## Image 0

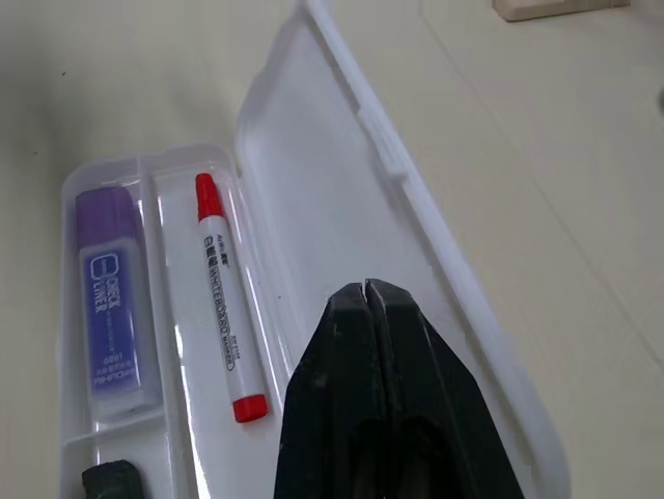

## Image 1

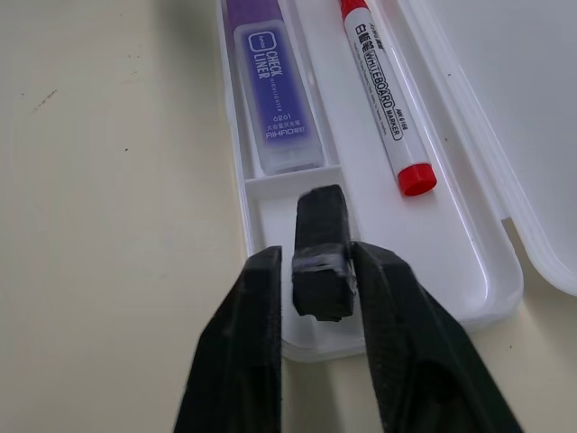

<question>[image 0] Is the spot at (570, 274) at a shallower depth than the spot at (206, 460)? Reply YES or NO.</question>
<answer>NO.</answer>
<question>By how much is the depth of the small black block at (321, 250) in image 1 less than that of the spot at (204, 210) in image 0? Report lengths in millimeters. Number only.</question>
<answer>108</answer>
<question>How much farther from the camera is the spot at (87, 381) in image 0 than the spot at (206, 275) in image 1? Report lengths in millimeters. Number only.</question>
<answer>34</answer>
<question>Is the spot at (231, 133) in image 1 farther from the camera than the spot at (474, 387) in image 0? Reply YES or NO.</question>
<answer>YES.</answer>
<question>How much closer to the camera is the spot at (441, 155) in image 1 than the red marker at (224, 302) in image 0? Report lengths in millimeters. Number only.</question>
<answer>35</answer>
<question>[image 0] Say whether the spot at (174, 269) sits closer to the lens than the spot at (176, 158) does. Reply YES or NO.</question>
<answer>YES.</answer>
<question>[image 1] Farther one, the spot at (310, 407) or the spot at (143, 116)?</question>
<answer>spot at (143, 116)</answer>
